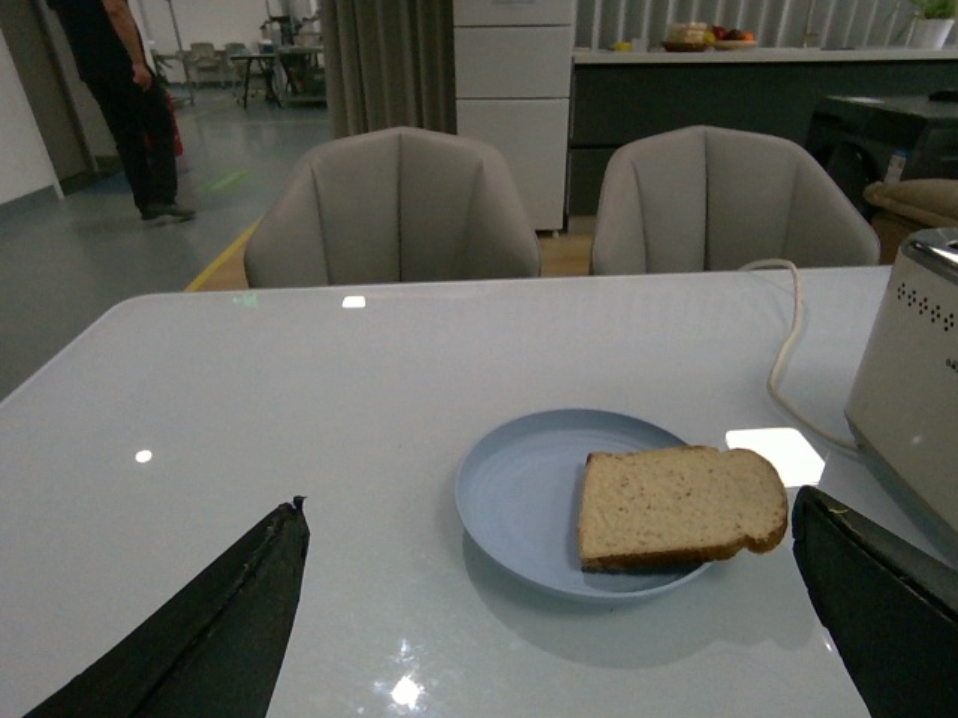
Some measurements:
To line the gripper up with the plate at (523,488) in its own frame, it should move 26 mm to the right and 249 mm down.
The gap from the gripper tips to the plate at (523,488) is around 378 mm.
